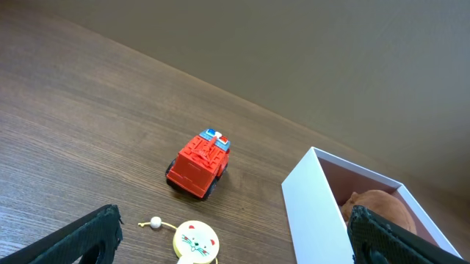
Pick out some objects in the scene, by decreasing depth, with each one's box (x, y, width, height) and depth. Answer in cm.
brown plush toy: [341, 190, 75, 45], 33.8 cm
white box: [282, 147, 178, 116], 30.5 cm
red toy truck: [165, 128, 66, 71], 27.1 cm

